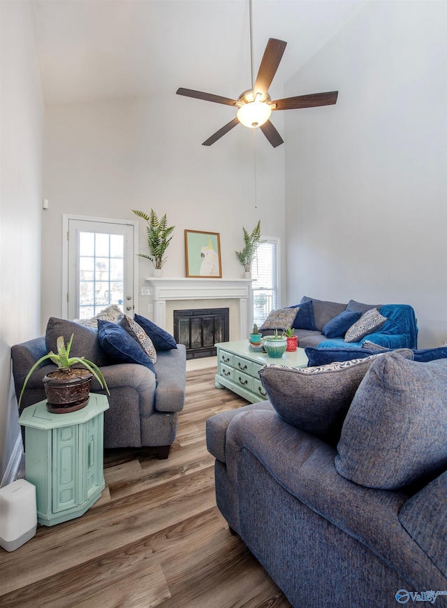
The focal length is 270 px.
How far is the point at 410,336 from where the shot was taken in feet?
10.6

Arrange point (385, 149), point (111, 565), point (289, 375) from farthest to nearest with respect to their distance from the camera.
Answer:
point (385, 149) → point (111, 565) → point (289, 375)

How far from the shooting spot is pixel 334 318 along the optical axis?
4059 millimetres

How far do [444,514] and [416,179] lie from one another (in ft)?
13.3

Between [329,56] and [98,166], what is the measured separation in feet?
13.6

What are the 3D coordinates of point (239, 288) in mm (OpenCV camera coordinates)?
(285, -285, 4949)

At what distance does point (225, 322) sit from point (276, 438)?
3.99 meters

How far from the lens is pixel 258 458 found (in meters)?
0.97

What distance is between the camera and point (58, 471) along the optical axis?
50.7 inches

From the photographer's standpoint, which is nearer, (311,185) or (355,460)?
(355,460)

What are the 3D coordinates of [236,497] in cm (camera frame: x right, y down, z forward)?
(5, 81, 114)

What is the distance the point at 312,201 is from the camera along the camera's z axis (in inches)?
198

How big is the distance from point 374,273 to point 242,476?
12.5 ft

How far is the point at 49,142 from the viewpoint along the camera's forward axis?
3.56m

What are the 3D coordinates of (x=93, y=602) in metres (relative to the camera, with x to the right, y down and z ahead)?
(-0.47, 1.08, 0.99)

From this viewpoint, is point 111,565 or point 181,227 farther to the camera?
point 181,227

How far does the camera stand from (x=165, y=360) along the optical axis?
2512mm

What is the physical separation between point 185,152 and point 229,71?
1284 millimetres

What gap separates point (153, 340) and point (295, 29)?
484cm

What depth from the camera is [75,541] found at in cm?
123

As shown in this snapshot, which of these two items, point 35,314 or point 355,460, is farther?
point 35,314

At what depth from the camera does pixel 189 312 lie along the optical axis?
15.0 feet

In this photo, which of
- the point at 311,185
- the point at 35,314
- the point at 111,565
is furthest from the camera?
the point at 311,185
